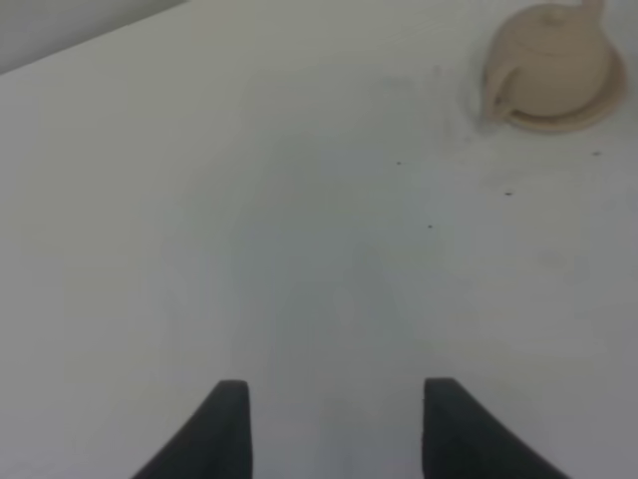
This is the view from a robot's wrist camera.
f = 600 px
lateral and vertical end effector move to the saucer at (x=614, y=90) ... right by 8.6 inches, up by 0.1 inches
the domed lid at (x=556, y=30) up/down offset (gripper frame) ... up by 1.8 inches
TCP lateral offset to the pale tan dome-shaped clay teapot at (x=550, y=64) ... right by 6.4 inches
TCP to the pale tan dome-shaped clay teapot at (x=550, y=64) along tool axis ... 14.0 inches
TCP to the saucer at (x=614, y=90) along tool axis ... 14.4 inches
